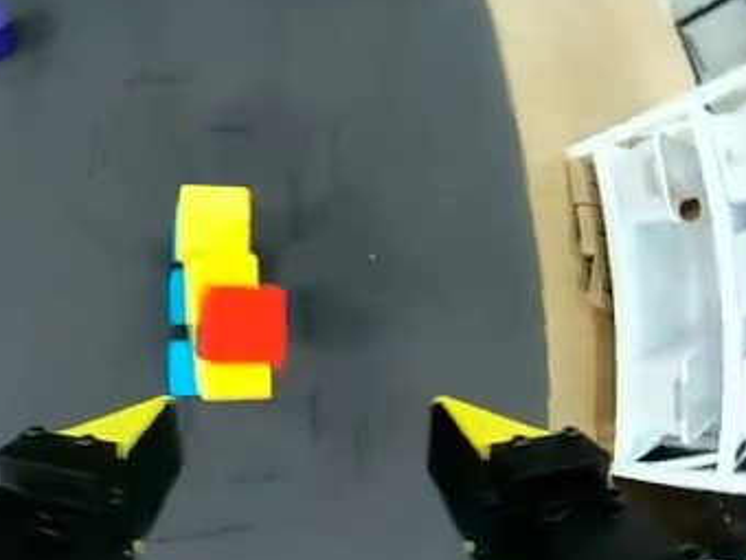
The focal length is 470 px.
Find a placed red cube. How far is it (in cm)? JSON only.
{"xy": [242, 319], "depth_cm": 16.5}
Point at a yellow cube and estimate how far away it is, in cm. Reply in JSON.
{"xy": [211, 211], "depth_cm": 19.9}
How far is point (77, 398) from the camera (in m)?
0.24
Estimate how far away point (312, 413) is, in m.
0.29
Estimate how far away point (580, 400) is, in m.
1.26
